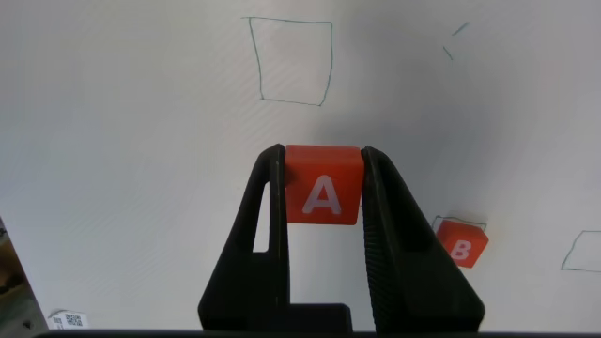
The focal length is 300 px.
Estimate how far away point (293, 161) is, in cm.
11.4
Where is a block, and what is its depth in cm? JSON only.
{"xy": [324, 168], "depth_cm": 11.4}
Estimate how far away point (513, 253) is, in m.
0.24
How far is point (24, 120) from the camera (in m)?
0.22
